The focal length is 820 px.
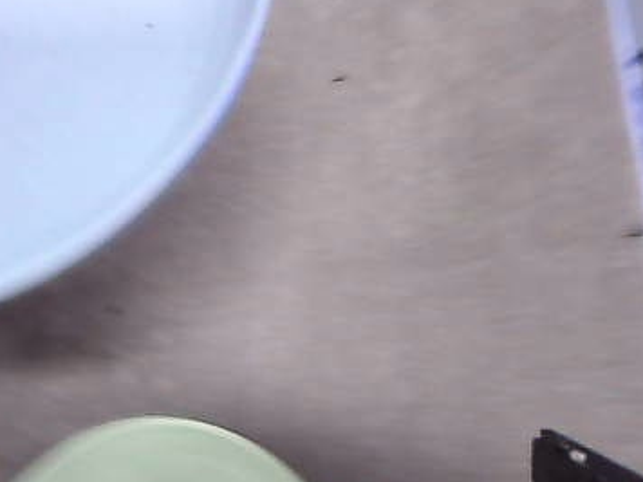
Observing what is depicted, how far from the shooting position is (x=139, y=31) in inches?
10.57

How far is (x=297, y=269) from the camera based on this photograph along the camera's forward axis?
38.2cm

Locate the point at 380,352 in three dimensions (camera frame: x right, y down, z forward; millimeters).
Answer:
(25, 48, 352)

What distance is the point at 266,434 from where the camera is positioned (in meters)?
0.355

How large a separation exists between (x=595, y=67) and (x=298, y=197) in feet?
0.463

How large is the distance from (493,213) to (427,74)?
3.21 inches

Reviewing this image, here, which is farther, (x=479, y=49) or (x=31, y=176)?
(x=479, y=49)

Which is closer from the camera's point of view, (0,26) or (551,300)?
(0,26)

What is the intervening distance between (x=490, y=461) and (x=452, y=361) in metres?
0.043

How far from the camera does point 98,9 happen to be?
276mm

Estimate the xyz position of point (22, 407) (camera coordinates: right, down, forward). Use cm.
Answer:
(-15.5, 8.6, 41.2)

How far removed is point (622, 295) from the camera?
0.328 m

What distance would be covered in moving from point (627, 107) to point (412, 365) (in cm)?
14.0

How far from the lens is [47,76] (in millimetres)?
270

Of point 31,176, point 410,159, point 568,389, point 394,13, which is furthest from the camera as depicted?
point 394,13

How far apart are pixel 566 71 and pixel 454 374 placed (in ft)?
0.470

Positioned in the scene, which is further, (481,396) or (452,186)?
(452,186)

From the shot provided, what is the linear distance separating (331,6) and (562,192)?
0.535 feet

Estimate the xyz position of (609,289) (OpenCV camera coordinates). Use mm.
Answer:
(112, 19, 329)

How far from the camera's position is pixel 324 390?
0.353 m

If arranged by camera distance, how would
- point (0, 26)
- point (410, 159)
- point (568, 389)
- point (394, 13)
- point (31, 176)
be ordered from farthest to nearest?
point (394, 13) → point (410, 159) → point (568, 389) → point (0, 26) → point (31, 176)

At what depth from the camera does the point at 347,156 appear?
0.397m

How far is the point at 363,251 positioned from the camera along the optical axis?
1.227 ft
